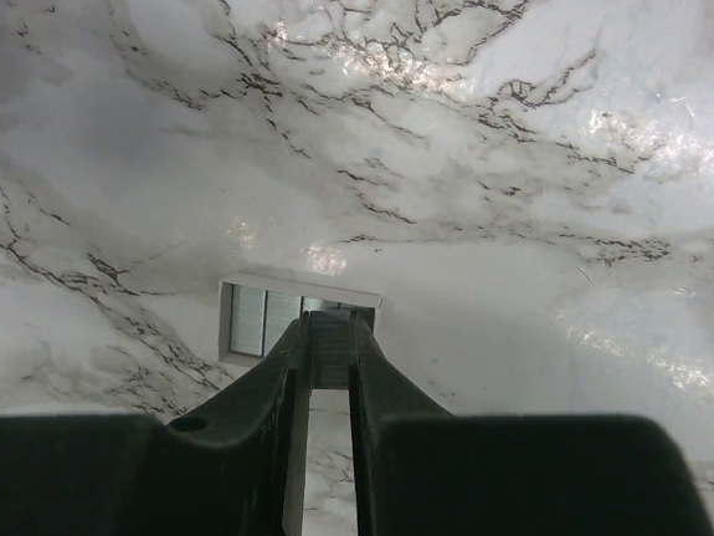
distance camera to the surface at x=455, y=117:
14.8 cm
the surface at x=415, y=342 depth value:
16.7 cm
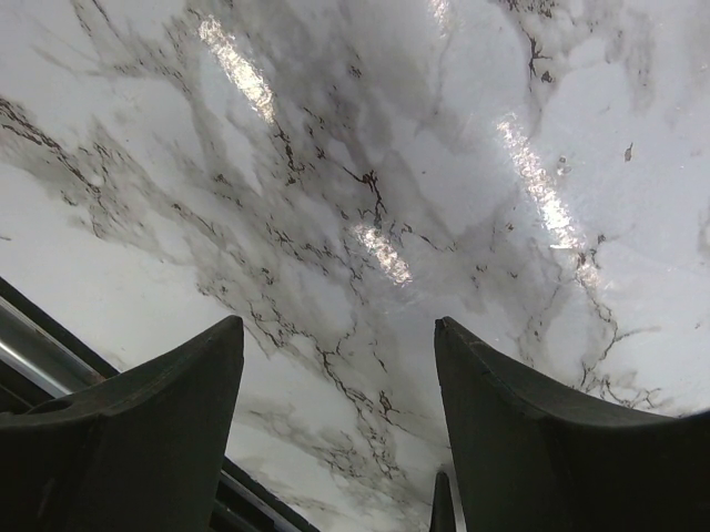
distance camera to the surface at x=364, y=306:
18.7 cm
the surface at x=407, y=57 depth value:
13.7 cm
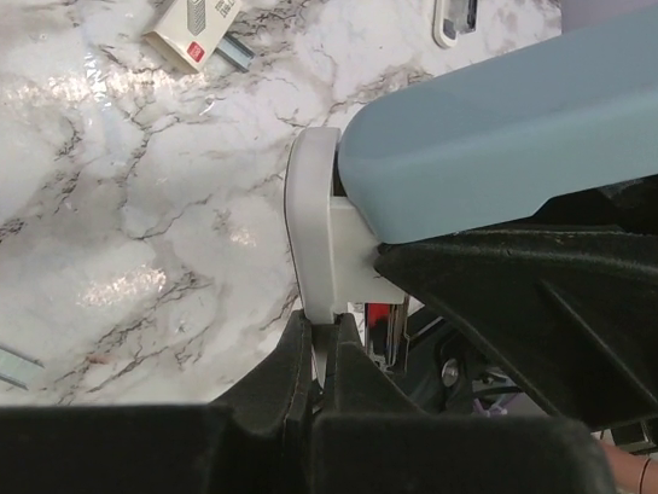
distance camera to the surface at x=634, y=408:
11.5 cm
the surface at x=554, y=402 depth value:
12.4 cm
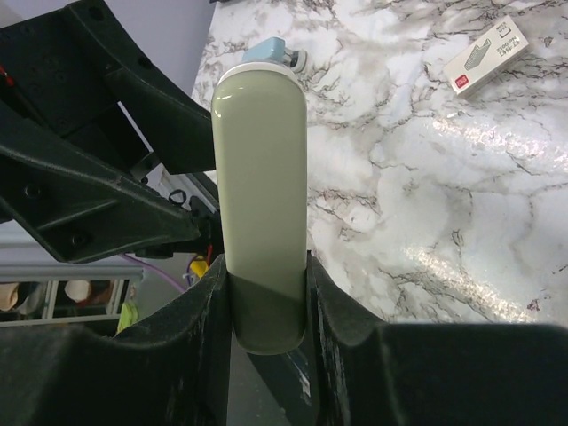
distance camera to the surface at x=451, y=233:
28.2 cm
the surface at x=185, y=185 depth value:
71.1 cm
